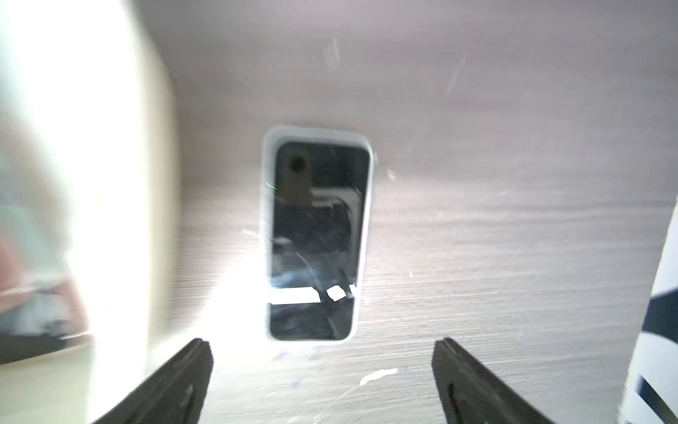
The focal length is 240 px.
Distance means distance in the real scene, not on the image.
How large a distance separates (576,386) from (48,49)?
50.2 cm

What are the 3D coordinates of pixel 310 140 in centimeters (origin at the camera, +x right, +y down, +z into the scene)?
(-1.4, -4.9, 17.1)

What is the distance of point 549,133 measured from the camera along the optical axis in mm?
191

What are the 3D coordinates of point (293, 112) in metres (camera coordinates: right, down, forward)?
(-0.026, -0.066, 0.168)

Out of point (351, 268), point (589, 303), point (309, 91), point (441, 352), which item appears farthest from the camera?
point (589, 303)

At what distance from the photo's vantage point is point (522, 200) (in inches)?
7.78

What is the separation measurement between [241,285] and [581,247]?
29.5 cm

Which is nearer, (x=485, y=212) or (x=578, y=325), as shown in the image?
(x=485, y=212)

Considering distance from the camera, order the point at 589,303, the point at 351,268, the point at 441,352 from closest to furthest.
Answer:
1. the point at 441,352
2. the point at 351,268
3. the point at 589,303

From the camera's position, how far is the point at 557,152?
194mm

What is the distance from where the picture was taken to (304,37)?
16.1cm

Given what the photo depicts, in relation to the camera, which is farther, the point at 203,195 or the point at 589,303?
the point at 589,303

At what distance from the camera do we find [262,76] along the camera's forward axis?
162mm

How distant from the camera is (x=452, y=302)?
207 mm

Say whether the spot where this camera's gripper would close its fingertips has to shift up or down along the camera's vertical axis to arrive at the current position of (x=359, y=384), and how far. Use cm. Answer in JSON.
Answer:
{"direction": "down", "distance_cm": 9.3}

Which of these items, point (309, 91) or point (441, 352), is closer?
point (441, 352)

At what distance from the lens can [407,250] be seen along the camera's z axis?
0.194 m

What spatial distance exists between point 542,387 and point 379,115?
0.291m

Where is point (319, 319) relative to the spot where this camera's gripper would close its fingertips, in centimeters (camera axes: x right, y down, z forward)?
(-1.0, 3.0, 9.7)

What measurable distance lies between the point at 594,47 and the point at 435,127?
0.451ft

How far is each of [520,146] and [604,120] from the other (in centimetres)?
7.5

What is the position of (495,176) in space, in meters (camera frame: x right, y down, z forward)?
(0.133, -0.028, 0.192)

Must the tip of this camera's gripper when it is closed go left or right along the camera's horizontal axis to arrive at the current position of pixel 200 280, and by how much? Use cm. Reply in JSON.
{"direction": "left", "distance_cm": 9.9}

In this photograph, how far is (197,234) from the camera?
174 mm

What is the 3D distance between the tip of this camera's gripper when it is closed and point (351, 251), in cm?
9.5

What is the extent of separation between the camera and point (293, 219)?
0.175 m

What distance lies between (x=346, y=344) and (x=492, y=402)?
0.504 feet
